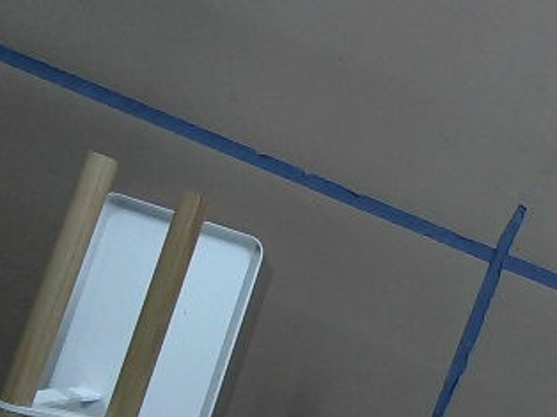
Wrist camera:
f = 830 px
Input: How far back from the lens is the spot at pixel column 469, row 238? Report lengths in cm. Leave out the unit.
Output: 51.8
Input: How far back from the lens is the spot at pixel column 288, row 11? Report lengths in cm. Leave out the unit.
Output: 55.6
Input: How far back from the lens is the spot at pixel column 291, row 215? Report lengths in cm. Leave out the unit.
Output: 52.7
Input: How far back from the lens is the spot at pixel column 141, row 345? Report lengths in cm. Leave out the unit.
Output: 40.5
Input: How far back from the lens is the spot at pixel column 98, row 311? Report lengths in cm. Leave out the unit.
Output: 52.1
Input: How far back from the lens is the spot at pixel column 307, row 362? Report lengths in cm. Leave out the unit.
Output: 50.6
